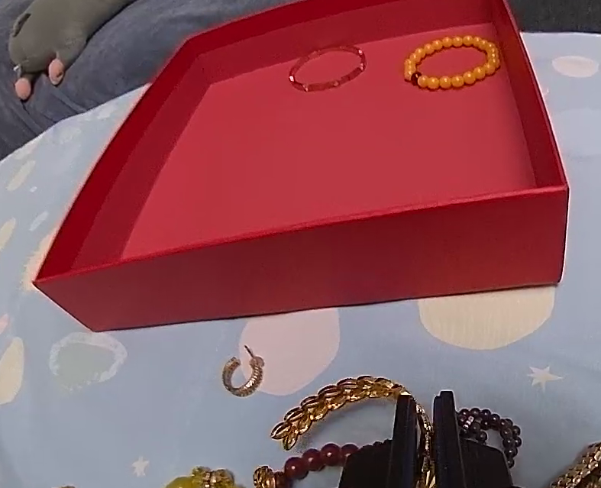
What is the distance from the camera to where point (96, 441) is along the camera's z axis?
7.88 inches

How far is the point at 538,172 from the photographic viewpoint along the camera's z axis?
174mm

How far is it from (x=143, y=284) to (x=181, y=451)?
7.1 centimetres

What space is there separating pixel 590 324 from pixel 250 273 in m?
0.126

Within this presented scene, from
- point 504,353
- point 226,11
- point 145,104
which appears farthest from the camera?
point 226,11

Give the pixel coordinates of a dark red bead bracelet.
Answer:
(317, 455)

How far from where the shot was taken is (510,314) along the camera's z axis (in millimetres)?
157

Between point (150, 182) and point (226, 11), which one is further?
point (226, 11)

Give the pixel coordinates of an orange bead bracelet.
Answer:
(453, 62)

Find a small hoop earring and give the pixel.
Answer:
(240, 373)

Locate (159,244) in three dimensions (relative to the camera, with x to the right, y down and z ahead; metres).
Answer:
(-0.083, -0.001, 0.269)

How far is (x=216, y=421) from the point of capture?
7.09 inches

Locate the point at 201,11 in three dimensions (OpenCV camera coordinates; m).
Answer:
(-0.214, -0.446, 0.831)

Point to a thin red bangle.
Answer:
(326, 69)

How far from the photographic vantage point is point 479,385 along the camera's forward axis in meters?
0.146

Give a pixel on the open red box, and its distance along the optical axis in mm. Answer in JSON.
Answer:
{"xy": [310, 277], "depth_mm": 173}

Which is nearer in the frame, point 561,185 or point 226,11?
point 561,185

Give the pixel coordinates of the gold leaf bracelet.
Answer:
(333, 399)

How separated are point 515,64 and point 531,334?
0.142 meters

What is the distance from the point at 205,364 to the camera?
20.1 cm

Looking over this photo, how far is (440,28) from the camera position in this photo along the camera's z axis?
313mm

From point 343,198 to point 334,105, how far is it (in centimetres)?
9.0

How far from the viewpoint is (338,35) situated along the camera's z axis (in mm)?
336
